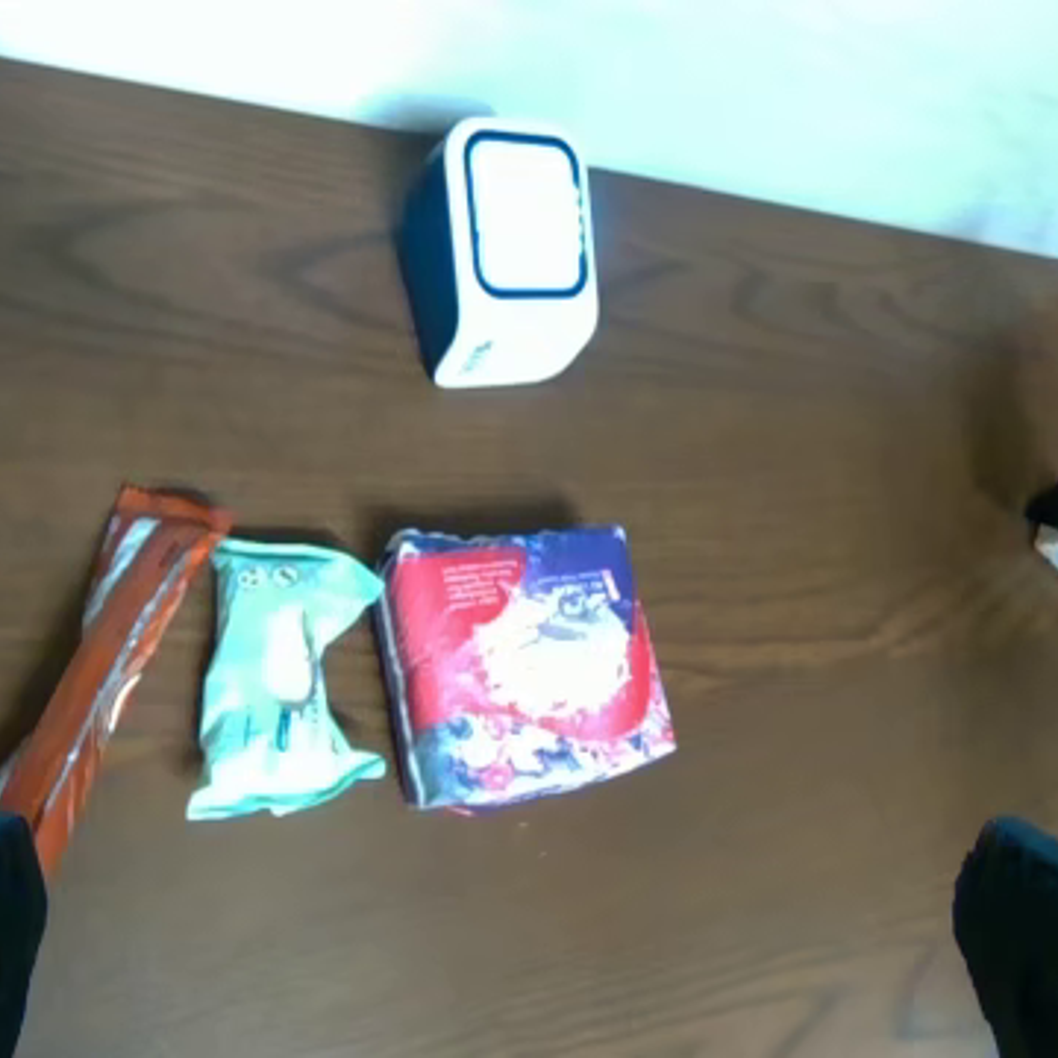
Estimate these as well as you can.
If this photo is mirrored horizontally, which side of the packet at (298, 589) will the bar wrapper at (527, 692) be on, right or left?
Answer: left
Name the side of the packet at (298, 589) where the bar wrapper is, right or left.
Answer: right
